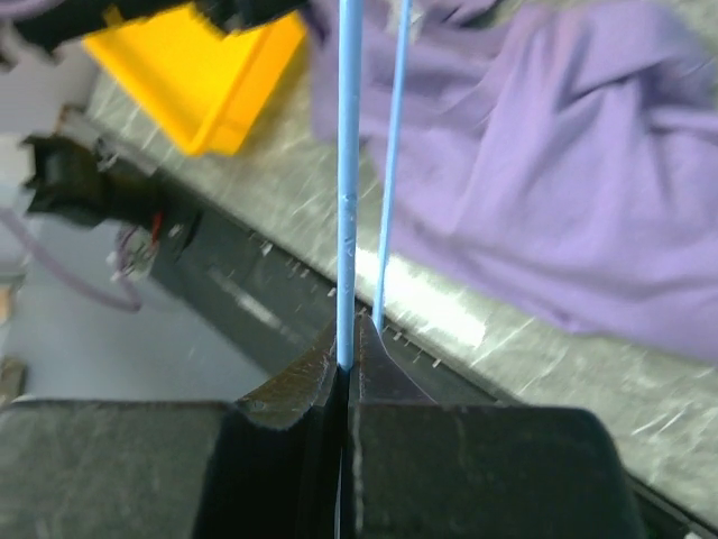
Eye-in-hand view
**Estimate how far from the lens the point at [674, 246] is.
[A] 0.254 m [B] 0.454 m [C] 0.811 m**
[A] 0.254 m

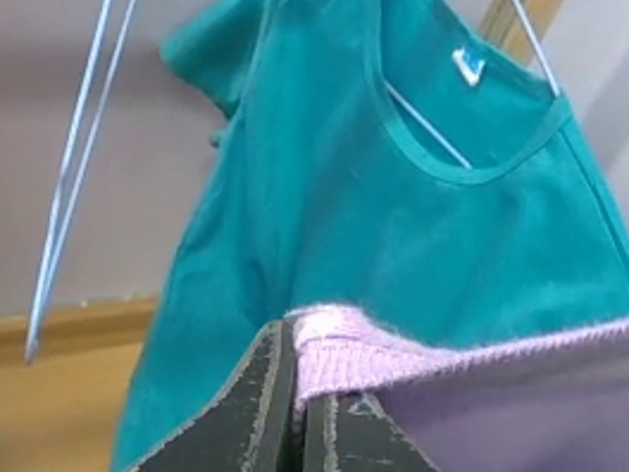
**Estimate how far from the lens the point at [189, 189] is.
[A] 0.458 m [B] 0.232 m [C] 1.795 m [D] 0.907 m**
[D] 0.907 m

